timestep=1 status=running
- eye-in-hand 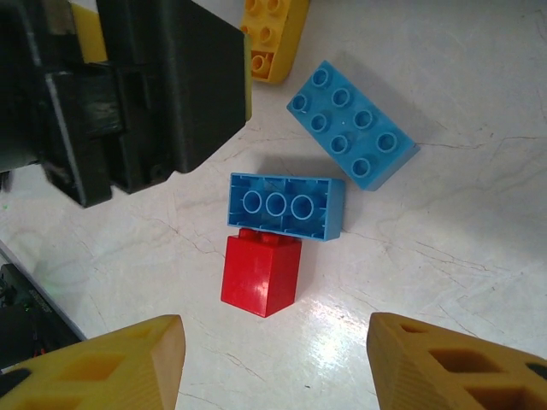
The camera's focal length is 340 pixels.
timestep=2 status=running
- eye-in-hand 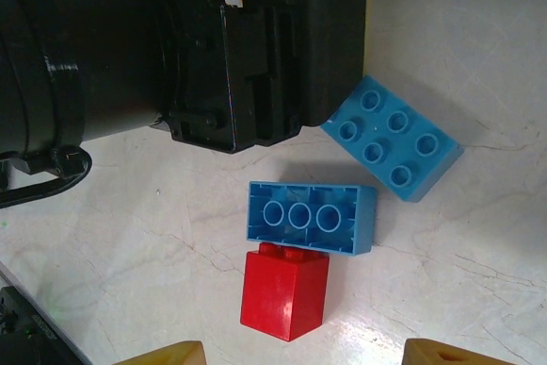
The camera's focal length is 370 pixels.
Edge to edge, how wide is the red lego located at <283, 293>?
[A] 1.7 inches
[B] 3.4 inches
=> [A]
